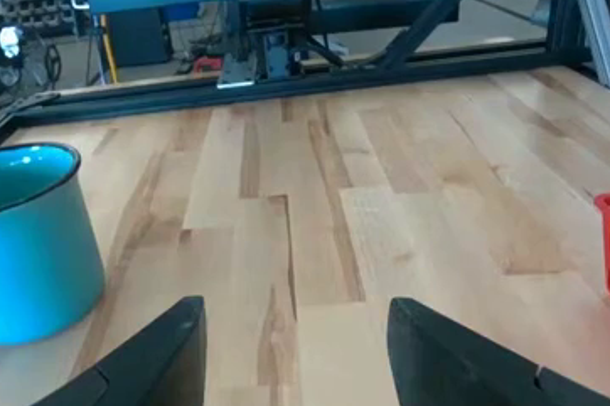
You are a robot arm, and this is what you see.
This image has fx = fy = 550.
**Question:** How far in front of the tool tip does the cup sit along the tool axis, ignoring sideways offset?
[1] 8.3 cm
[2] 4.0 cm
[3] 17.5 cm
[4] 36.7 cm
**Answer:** [3]

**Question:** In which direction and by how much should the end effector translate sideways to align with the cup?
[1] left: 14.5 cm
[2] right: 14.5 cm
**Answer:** [1]

